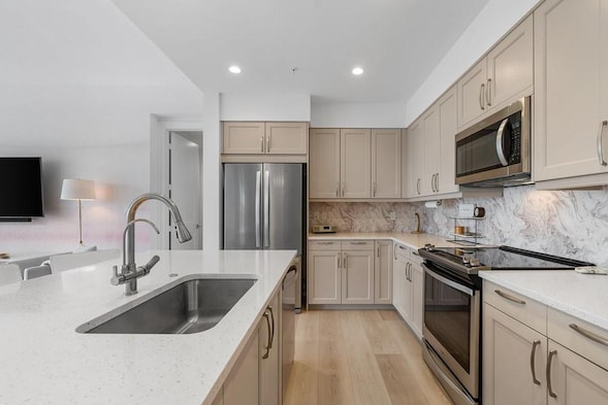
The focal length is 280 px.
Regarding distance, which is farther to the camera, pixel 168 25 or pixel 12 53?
pixel 12 53

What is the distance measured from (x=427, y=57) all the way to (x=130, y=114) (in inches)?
152

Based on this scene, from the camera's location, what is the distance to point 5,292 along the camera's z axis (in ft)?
3.81

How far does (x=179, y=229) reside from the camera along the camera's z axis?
114 centimetres

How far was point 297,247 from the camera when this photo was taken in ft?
11.1

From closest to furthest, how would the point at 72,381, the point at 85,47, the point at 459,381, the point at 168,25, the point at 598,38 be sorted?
the point at 72,381
the point at 598,38
the point at 459,381
the point at 168,25
the point at 85,47

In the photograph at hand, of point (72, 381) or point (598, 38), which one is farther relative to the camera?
point (598, 38)

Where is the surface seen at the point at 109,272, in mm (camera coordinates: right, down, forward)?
(-1032, 373, 1497)

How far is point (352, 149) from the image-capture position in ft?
12.4

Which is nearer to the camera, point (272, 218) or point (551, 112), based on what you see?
point (551, 112)

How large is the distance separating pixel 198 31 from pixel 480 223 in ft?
9.68

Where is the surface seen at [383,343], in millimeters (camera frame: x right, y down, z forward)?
(739, 1316, 2616)

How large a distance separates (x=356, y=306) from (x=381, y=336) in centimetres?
73

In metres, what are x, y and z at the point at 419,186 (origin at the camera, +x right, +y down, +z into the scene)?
(1.33, -0.19, 3.24)

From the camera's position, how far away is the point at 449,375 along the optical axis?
1822 millimetres

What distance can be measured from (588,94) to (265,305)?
1.60 metres

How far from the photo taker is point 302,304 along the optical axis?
3433 mm

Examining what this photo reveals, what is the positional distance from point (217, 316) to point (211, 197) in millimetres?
2180

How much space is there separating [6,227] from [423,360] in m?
5.67

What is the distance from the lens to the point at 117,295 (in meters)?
1.11

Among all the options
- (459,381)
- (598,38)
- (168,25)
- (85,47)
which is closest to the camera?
(598,38)

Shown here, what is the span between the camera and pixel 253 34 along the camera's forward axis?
2.26 metres

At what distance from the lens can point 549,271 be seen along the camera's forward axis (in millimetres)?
1469
